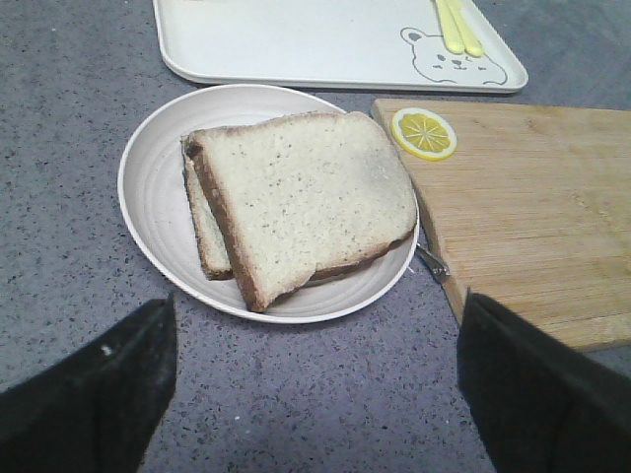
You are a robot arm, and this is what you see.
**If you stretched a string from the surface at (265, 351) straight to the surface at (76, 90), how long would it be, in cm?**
about 24.1 centimetres

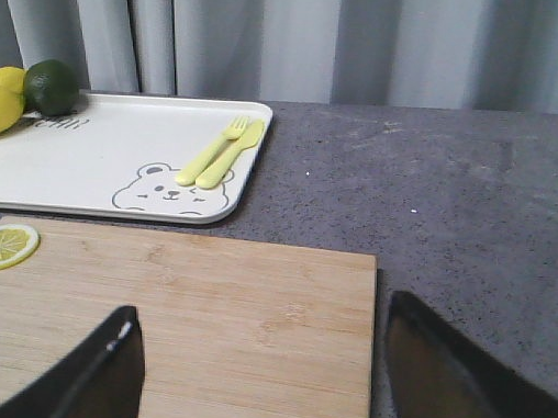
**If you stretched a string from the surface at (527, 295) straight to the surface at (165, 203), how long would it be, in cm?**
about 31.6 centimetres

